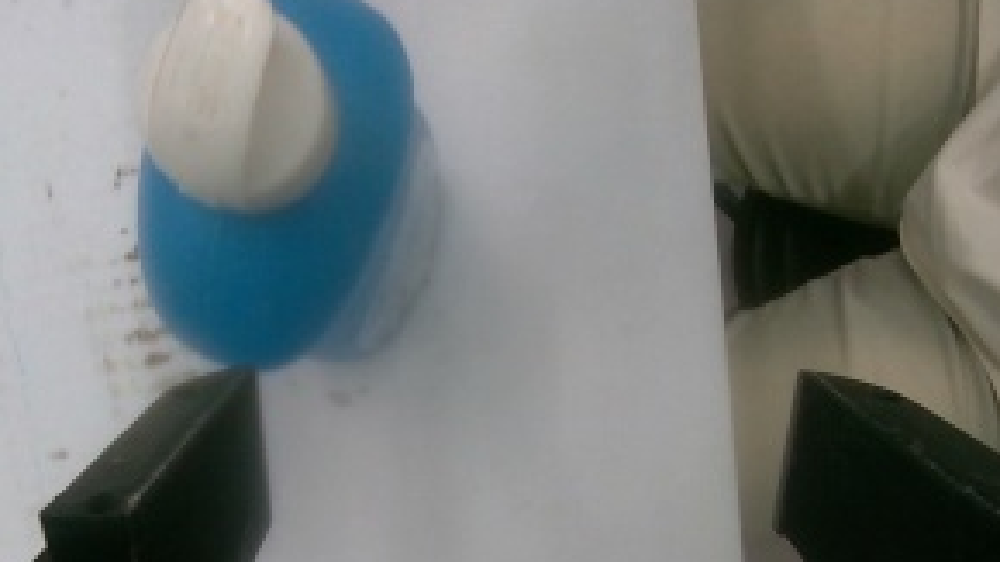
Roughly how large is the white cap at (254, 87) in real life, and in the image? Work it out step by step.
Real span ≈ 3.2 cm
Opposite edges: (168, 174), (302, 40)
Span in the image = √((302 - 168)² + (174 - 40)²) = 190 px
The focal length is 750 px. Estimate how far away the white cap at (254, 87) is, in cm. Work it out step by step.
Distance from the camera = focal length · real span / span in the image = 750 · 3.2 / 190 = 12.6 cm
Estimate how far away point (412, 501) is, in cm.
32.1
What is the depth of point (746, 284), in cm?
53.2
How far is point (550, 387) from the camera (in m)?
0.315
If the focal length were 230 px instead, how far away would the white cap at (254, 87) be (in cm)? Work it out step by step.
Distance from the camera = focal length · real span / span in the image = 230 · 3.2 / 190 = 3.9 cm
